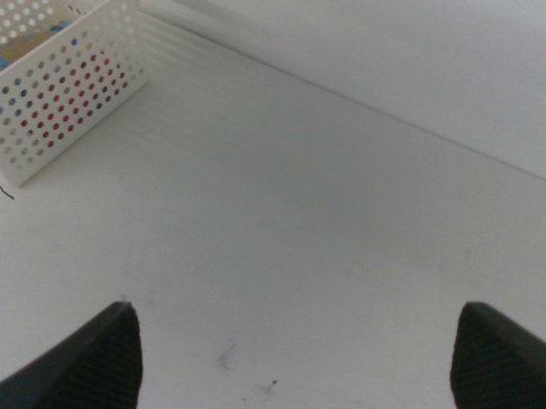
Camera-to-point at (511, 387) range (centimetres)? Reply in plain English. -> The point at (511, 387) sits 9.4 centimeters from the camera.
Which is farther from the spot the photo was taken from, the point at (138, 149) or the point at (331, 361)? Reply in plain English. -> Comparing the point at (138, 149) with the point at (331, 361), the object at greater depth is the point at (138, 149).
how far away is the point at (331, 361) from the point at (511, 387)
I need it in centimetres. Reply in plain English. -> The segment joining the point at (511, 387) and the point at (331, 361) has a length of 38.9 centimeters.
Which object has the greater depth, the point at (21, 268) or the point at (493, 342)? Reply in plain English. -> When the point at (21, 268) and the point at (493, 342) are compared by camera distance, the farther is the point at (21, 268).
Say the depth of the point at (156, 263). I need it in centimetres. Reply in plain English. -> Seen from the camera, the point at (156, 263) lies at a depth of 53.0 centimeters.
